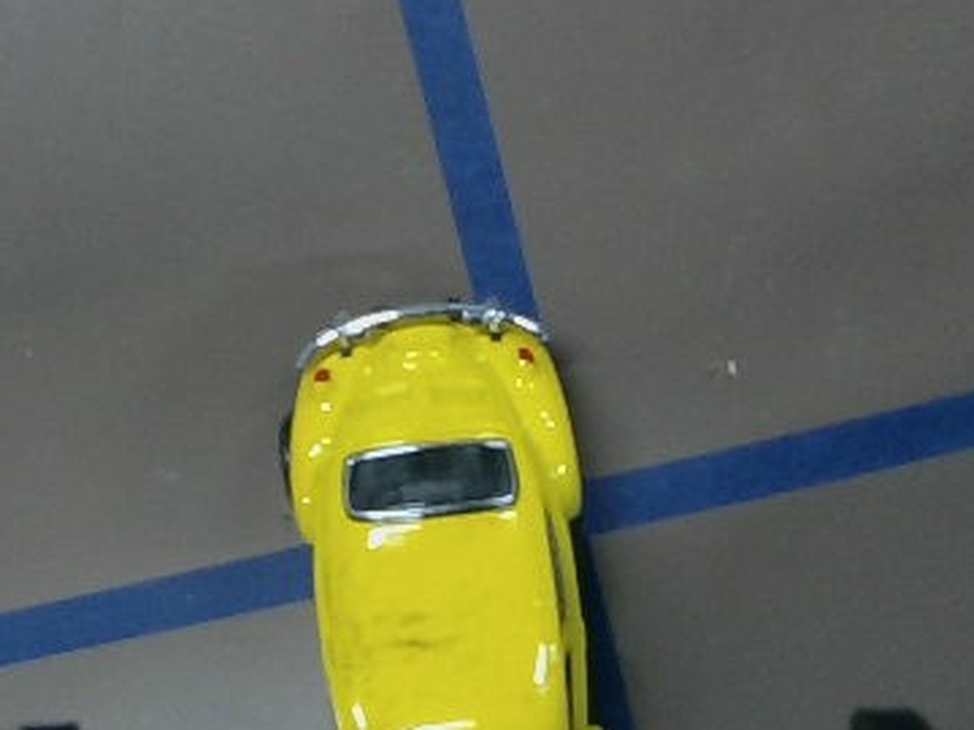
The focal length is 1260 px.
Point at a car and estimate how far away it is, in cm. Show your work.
Pixel: (428, 447)
Edge pixels: (320, 639), (580, 605)
Size in pixels = √((580 - 320)² + (639 - 605)²) = 262 px
Actual size ≈ 4.2 cm
Distance from the camera = focal length × actual size / size in pixels = 1260 × 4.2 / 262 = 20.2 cm
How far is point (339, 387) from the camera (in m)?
0.206
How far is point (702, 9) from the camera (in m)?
0.210
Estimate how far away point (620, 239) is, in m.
0.217
